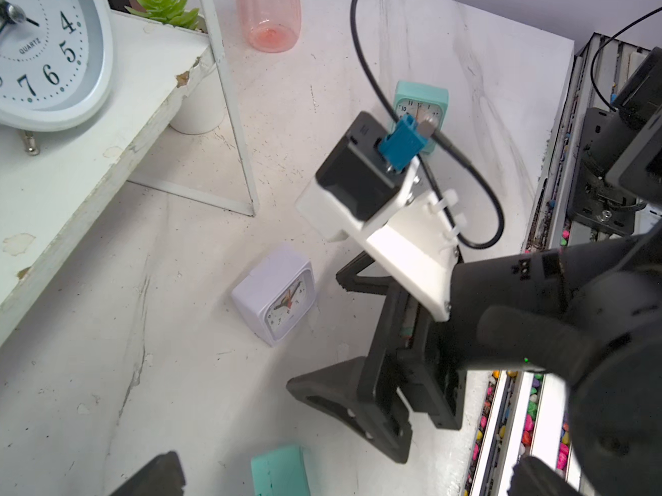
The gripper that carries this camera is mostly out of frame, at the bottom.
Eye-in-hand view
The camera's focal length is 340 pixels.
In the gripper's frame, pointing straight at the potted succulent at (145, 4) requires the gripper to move up.
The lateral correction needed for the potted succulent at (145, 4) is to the left.
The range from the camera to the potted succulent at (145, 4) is 0.32 m.
